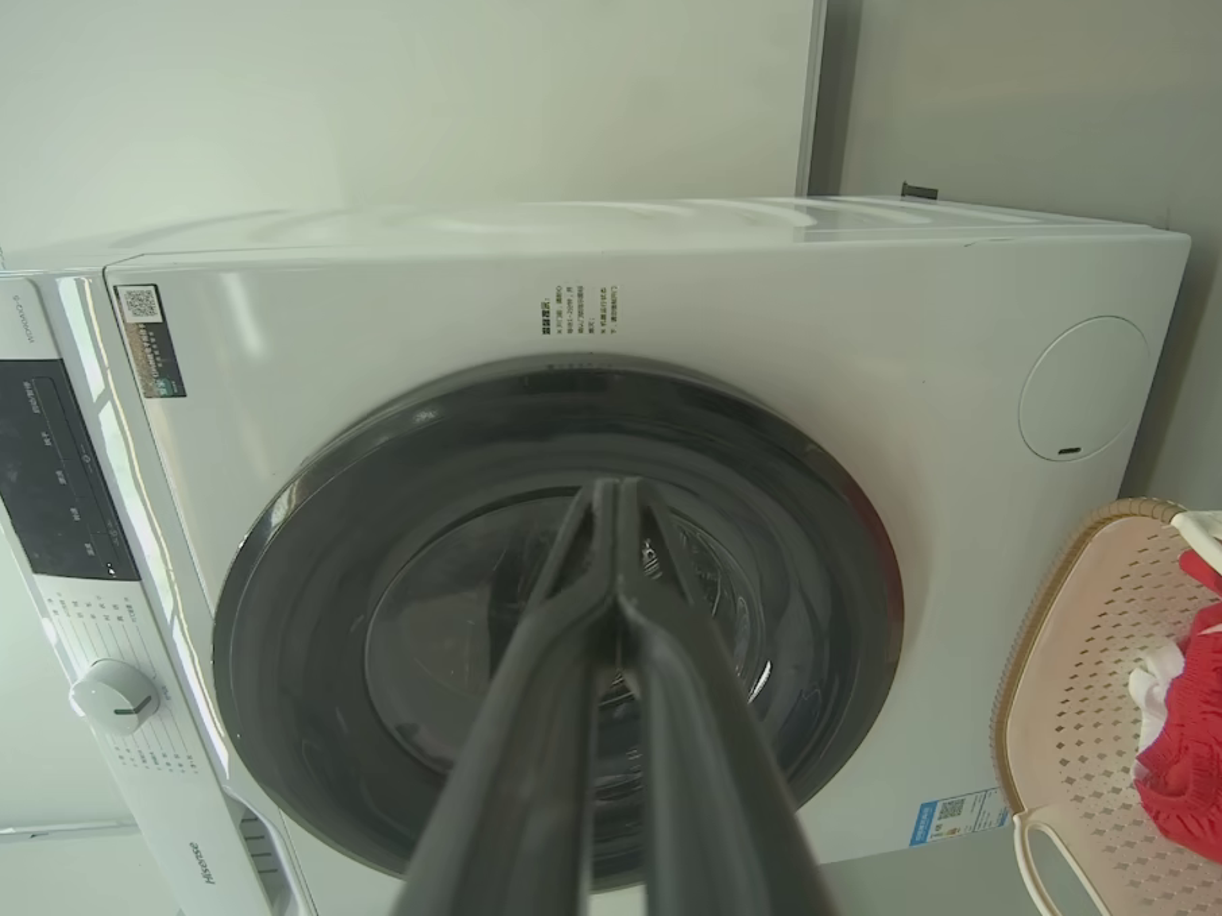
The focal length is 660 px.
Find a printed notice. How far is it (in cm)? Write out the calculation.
Location: (577, 306)
Edges: (540, 309), (618, 309)
Size in the image = 618 − 540 = 78 px
True size ≈ 4.7 cm
Depth = focal length × true size ÷ size in the image = 660 × 4.7 ÷ 78 = 39.8 cm
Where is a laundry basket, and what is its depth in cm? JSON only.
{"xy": [1117, 603], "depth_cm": 45.4}
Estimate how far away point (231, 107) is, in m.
0.894
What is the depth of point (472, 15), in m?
0.876
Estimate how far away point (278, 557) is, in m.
0.409
